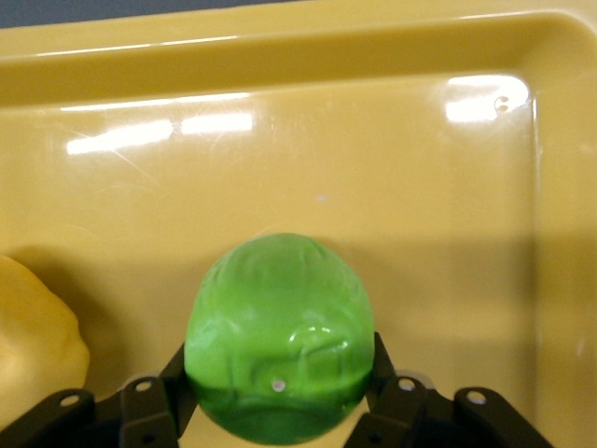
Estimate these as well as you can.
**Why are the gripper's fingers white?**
They aren't white; the gripper's fingers are black.

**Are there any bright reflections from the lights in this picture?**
Yes, there are bright white glare spots on the shiny surface near the top.

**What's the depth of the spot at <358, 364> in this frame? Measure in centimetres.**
It's about 11.5 centimetres away.

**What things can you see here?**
A green rounded object, part of a yellow object, a yellow tray and black gripper fingers.

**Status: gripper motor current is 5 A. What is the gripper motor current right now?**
The gripper motor current is 5 A.

